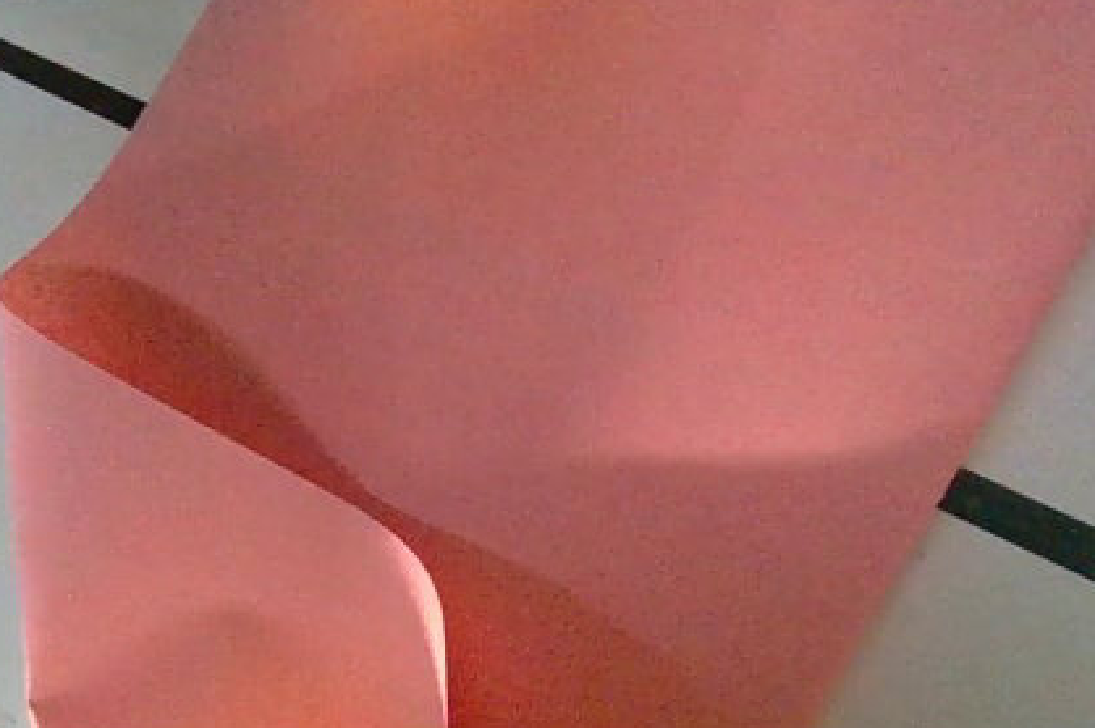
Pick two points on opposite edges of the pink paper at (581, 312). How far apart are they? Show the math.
Real size ≈ 11.1 cm
Endpoints: (6, 361), (1063, 272)
Size in the image = sqrt((1063 - 6)^2 + (361 - 272)^2) = 1061 px
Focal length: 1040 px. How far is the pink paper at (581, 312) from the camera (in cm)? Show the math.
Depth = focal length * real size / size in the image = 1040 * 11.1 / 1061 = 10.9 cm
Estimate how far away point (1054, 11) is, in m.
0.090
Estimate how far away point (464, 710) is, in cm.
9.7
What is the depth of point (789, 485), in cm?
9.1
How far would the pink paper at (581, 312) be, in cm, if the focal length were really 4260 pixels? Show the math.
Depth = focal length * real size / size in the image = 4260 * 11.1 / 1061 = 44.6 cm
